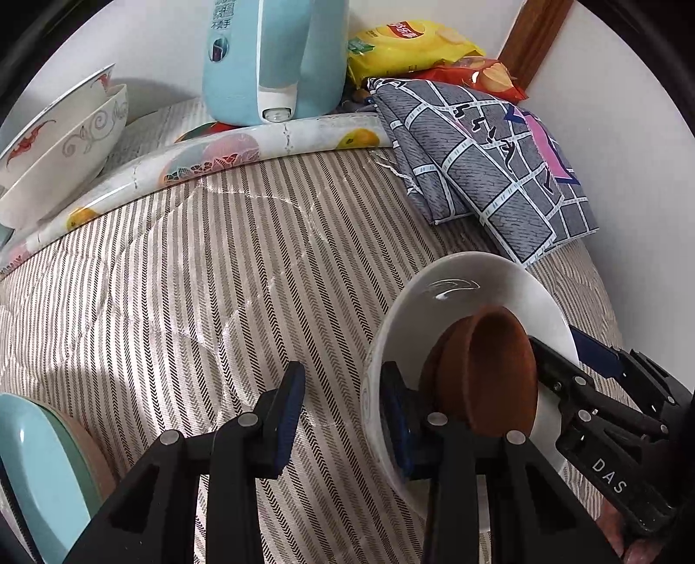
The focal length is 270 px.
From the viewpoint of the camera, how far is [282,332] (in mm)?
141

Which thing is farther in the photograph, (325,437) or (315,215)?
(315,215)

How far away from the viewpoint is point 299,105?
0.180 meters

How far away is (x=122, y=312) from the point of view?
0.416 ft

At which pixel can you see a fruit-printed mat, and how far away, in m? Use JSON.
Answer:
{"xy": [269, 139], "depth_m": 0.166}

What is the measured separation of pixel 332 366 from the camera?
5.45 inches

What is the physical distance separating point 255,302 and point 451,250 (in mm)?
140

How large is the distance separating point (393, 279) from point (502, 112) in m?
0.214

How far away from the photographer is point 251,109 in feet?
0.564

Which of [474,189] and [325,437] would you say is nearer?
[325,437]

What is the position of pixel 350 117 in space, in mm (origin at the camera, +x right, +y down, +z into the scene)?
(6, -153, 183)

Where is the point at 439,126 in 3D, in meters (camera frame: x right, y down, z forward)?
(0.067, -0.121, 0.147)

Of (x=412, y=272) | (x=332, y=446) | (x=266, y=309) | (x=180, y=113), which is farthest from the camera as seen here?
(x=180, y=113)

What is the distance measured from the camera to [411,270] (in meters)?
0.170

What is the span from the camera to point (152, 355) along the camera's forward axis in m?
0.122

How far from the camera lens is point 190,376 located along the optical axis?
12.2 cm

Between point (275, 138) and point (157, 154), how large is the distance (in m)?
0.099

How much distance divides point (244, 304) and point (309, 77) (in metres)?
0.189
